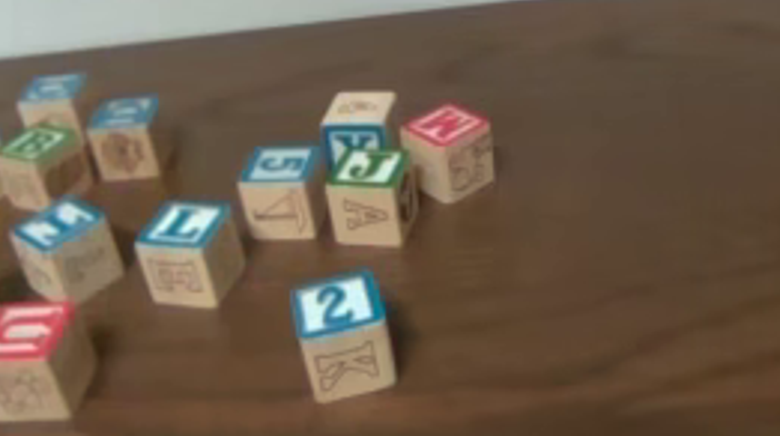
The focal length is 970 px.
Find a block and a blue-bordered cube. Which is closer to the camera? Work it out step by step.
Block: pixel (31, 362), depth ≈ 32.9 cm
Blue-bordered cube: pixel (64, 237), depth ≈ 38.7 cm
Comparison: 32.9 < 38.7
Closer: block
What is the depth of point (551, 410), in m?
0.322
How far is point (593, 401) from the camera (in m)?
0.324
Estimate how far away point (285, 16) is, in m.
0.620
